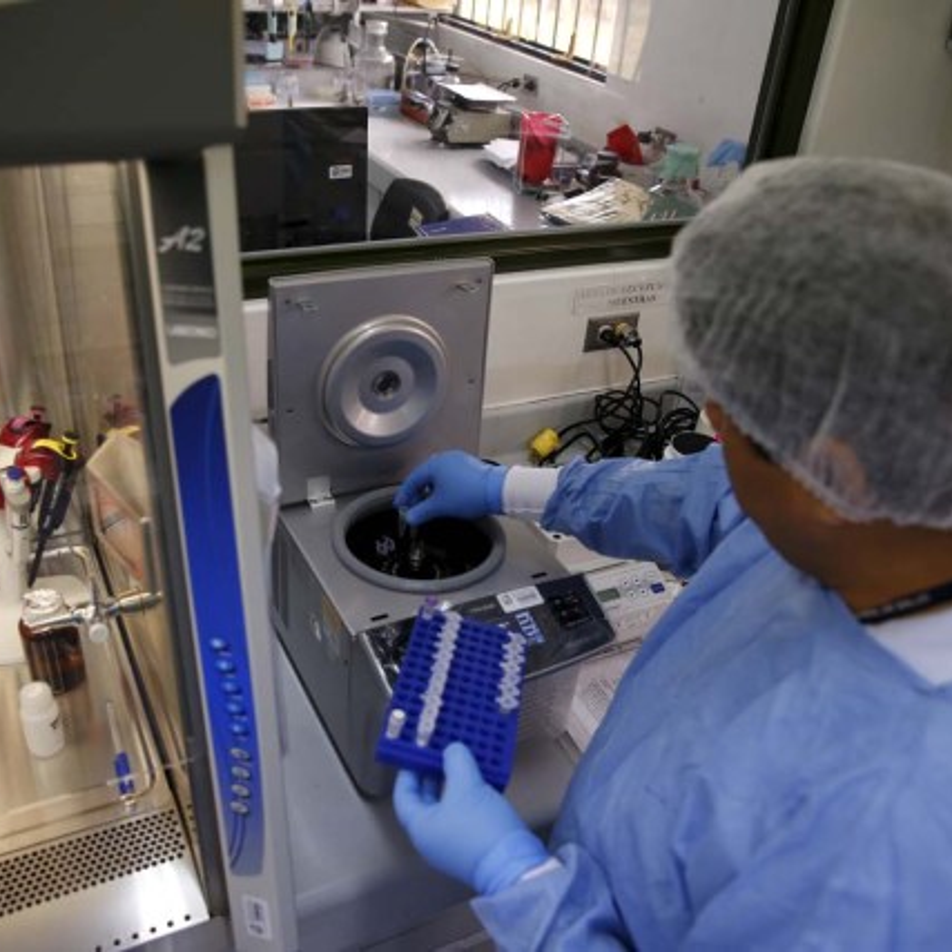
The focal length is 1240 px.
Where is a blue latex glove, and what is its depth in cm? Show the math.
Position in the image: (467, 826)
Edge pixels: (402, 770), (520, 875)
Span in pixels = sqrt((520 - 402)^2 + (875 - 770)^2) = 158 px
Actual span: about 14.8 cm
Distance = focal length * actual span / span in pixels = 1240 * 14.8 / 158 = 116.2 cm
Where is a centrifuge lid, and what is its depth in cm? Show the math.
Position in the image: (375, 373)
Edge pixels: (282, 502), (478, 259)
Span in pixels = sqrt((478 - 282)^2 + (502 - 259)^2) = 312 px
Actual span: about 37.1 cm
Distance = focal length * actual span / span in pixels = 1240 * 37.1 / 312 = 147.4 cm
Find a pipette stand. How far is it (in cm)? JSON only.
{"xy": [3, 549], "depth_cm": 139.7}
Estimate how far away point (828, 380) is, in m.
0.927
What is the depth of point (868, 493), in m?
0.944
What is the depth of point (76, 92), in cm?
74.9
